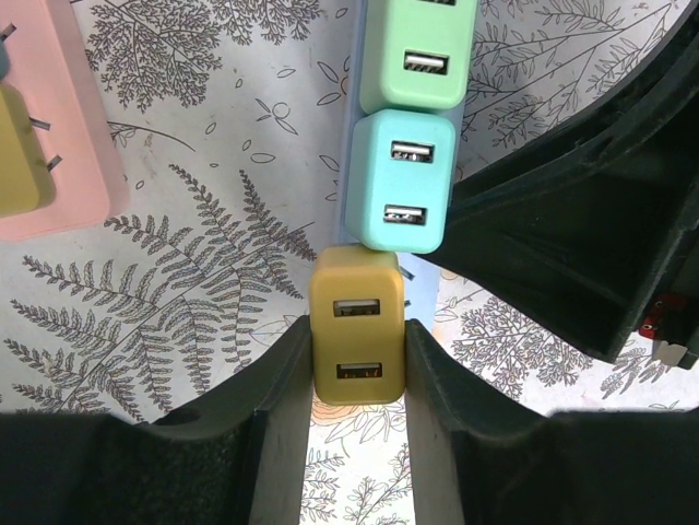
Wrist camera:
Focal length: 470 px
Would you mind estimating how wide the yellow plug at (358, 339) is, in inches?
1.0 inches
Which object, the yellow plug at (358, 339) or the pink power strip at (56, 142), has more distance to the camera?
The pink power strip
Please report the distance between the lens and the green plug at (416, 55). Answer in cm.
12.7 centimetres
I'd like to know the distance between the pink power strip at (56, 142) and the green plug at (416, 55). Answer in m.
0.125 metres
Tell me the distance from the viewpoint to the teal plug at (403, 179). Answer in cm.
13.4 centimetres
